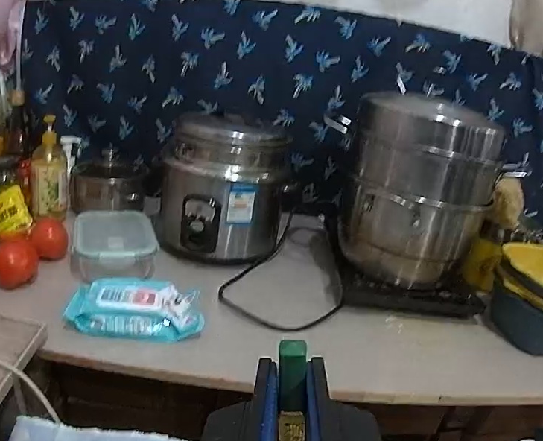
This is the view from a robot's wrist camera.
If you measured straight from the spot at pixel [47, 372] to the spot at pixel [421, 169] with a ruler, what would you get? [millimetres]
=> It's about 707 millimetres.
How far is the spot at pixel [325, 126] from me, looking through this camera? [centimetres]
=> I'd estimate 105.8 centimetres.
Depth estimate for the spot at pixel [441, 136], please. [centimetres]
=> 69.0 centimetres, roughly.
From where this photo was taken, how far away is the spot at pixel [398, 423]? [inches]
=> Its depth is about 29.1 inches.
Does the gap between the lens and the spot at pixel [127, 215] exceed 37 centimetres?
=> Yes.
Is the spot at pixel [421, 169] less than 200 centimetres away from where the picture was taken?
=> Yes.
